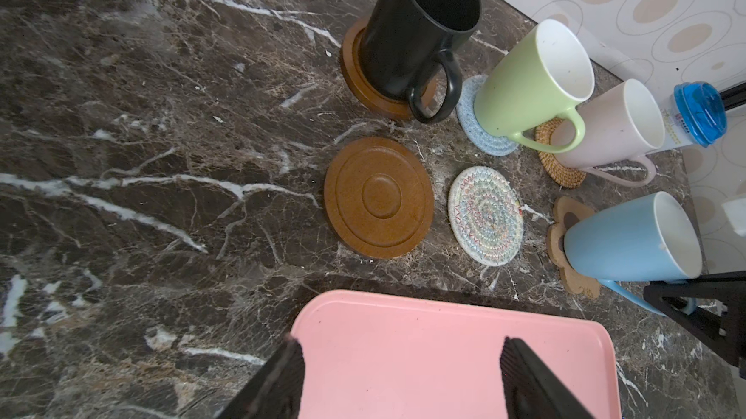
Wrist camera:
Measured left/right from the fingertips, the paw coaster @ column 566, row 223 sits 0.220 m to the right.
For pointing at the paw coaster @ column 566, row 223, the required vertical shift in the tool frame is down.
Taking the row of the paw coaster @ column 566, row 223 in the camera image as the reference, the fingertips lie below it.
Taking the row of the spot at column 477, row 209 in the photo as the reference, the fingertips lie below it.
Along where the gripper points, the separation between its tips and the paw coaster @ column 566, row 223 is 0.261 m.
